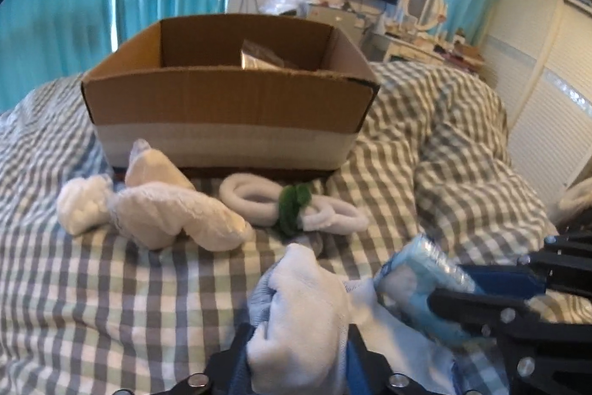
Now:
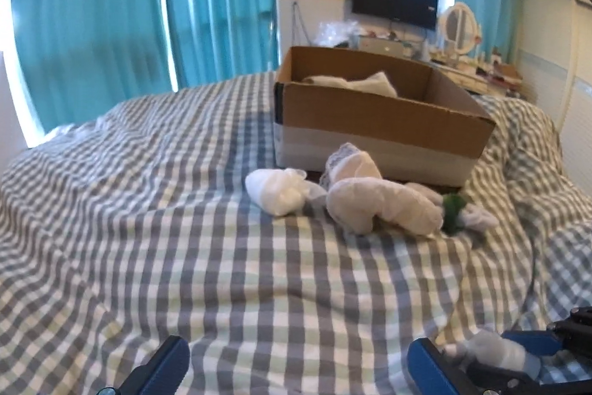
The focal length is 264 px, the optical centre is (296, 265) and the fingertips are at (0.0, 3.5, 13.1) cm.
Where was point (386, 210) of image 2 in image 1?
[164, 224]
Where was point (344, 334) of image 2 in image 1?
[118, 369]
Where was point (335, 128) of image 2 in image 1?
[160, 119]
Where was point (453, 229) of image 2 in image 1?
[293, 233]
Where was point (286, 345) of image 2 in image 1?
[68, 376]
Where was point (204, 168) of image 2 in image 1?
[54, 172]
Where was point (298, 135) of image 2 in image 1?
[114, 133]
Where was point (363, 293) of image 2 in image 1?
[138, 325]
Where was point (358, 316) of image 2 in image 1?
[134, 350]
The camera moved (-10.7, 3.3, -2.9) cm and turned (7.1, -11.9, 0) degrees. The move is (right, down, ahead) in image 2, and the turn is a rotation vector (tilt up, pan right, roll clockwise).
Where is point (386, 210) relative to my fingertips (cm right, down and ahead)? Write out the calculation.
Match in image 1: (164, 224)
Lens distortion: too large to triangulate
Depth by eye ~ 17.3 cm
Right of the camera ~ 6.3 cm
Down from the camera ~ -3.8 cm
From the fingertips = (right, down, depth) - fingertips = (6.3, -3.8, 17.3) - (0.0, 3.5, 13.1) = (6.3, -7.3, 4.2) cm
Between the fingers? no
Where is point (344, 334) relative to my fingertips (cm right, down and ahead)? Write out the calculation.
Match in image 1: (118, 369)
Lens distortion: too large to triangulate
Depth by eye ~ 15.7 cm
Right of the camera ~ 3.0 cm
Down from the camera ~ 4.3 cm
From the fingertips = (right, down, depth) - fingertips = (3.0, 4.3, 15.7) - (0.0, 3.5, 13.1) = (3.0, 0.8, 2.6) cm
Between the fingers? no
